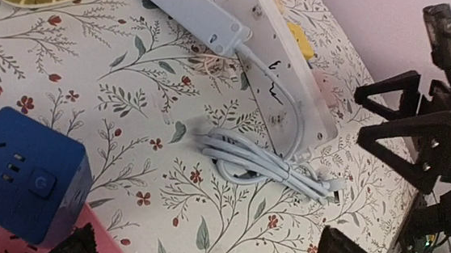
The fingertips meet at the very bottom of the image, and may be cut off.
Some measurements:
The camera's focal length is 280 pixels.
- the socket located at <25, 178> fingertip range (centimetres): 9.4
